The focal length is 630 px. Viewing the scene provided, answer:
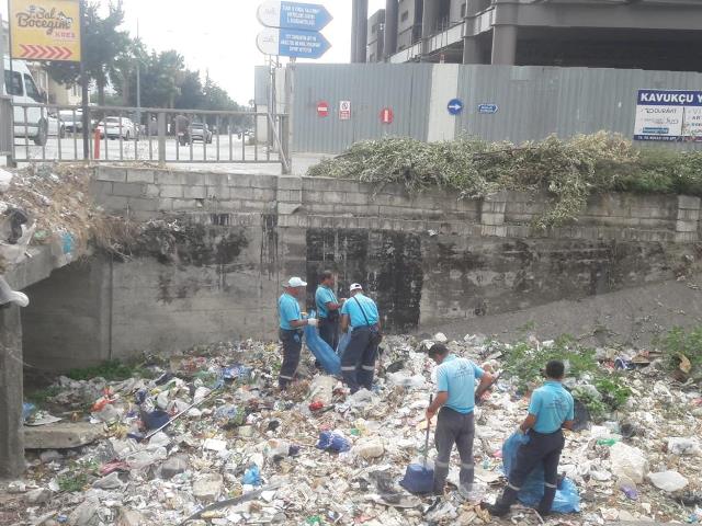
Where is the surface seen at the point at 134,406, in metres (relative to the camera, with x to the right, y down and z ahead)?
(-2.71, 1.79, 7.93)

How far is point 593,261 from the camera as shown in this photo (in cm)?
1008

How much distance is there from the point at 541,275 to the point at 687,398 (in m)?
3.03

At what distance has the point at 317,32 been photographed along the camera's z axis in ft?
47.9

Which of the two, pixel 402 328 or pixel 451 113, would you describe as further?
pixel 451 113

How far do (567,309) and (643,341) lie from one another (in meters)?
1.20

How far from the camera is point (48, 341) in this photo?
9.55 metres

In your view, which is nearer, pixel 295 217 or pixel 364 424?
pixel 364 424

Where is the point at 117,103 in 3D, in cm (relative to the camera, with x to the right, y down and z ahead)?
(-1609, -1102, 4369)

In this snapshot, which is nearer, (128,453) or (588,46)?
(128,453)

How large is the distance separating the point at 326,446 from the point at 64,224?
449cm

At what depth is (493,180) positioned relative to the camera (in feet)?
32.7

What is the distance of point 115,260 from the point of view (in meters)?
9.46

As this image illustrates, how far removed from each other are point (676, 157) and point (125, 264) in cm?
878

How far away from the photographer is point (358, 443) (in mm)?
6238

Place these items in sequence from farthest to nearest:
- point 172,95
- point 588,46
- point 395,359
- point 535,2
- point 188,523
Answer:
1. point 172,95
2. point 588,46
3. point 535,2
4. point 395,359
5. point 188,523

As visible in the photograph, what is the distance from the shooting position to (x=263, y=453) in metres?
6.14

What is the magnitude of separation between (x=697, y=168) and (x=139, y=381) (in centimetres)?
902

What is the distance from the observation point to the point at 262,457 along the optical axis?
19.9ft

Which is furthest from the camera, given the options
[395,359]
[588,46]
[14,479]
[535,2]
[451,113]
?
[588,46]

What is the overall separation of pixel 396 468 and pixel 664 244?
6706mm

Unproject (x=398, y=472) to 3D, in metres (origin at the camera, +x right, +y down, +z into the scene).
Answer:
(0.43, 1.89, 5.70)

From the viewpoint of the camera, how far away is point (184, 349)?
986cm
